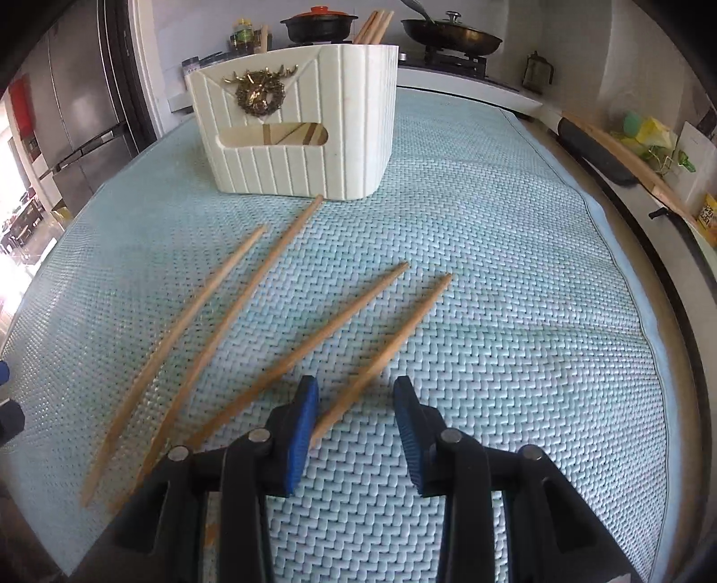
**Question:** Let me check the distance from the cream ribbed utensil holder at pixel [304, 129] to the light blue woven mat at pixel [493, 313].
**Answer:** 7.0 inches.

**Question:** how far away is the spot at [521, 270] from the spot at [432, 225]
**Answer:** 2.9 inches.

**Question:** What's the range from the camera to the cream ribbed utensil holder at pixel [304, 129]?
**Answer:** 6.4 inches.

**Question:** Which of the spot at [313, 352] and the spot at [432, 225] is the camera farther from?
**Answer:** The spot at [432, 225].

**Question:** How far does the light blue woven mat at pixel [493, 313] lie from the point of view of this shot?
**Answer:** 5.9 inches.

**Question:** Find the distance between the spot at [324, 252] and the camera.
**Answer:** 6.9 inches.

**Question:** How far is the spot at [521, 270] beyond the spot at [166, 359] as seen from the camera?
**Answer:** 1.6 inches.

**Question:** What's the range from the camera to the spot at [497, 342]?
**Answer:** 5.5 inches.

